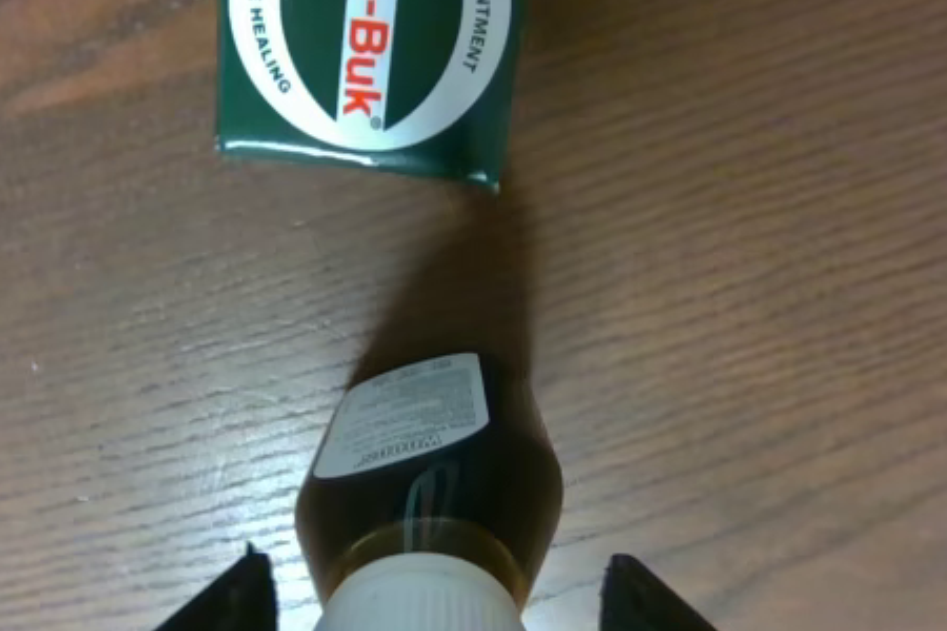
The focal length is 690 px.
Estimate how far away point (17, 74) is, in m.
0.16
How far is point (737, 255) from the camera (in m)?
0.17
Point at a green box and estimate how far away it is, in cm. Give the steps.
Position in the image: (325, 43)
Endpoints: (220, 80), (512, 85)
Span in pixels = sqrt((512 - 220)^2 + (85 - 80)^2) = 292 px
Physical span ≈ 6.0 cm
Depth = focal length * physical span / span in pixels = 690 * 6.0 / 292 = 14.2 cm
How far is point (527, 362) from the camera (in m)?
0.18
